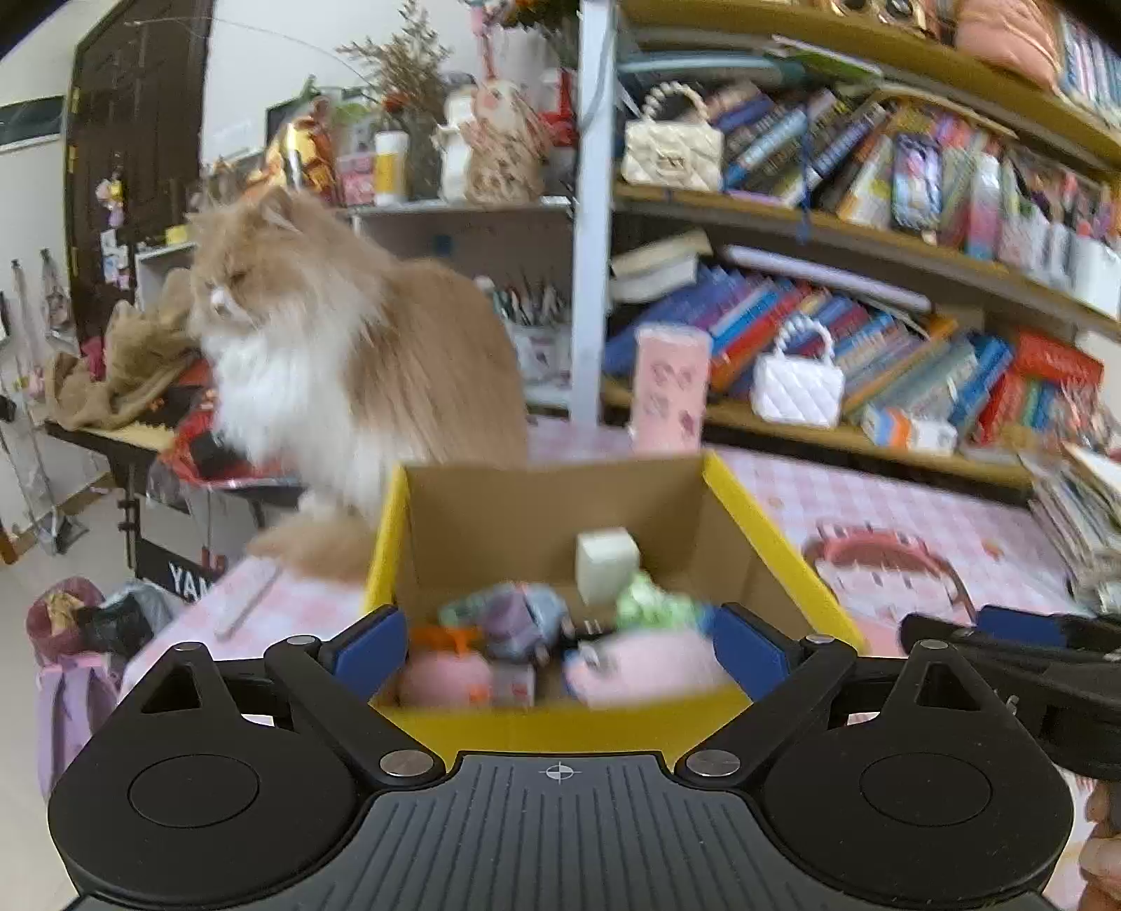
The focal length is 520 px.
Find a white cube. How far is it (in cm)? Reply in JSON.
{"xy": [607, 564], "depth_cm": 38.6}
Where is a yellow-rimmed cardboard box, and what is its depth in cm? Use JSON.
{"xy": [771, 532], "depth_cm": 30.7}
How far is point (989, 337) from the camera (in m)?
0.592
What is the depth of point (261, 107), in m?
0.894
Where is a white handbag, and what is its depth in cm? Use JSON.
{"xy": [797, 382], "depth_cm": 63.8}
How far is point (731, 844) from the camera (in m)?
0.045
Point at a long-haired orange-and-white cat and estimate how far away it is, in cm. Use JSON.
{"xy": [349, 365], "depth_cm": 37.4}
